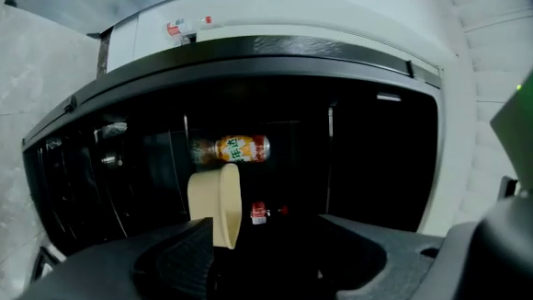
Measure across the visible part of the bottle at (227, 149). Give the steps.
True size ~ 18.5 cm
Edge pixels: (190, 151), (270, 147)
Size in the image = sqrt((270 - 190)**2 + (151 - 147)**2) = 80 px
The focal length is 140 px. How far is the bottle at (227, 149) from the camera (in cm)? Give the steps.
Distance from the camera = focal length * true size / size in the image = 140 * 18.5 / 80 = 32.4 cm
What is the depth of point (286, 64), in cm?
9.5
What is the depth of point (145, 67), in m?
0.087
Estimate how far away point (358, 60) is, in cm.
9.6
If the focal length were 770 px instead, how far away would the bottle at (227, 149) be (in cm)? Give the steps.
Distance from the camera = focal length * true size / size in the image = 770 * 18.5 / 80 = 178.1 cm
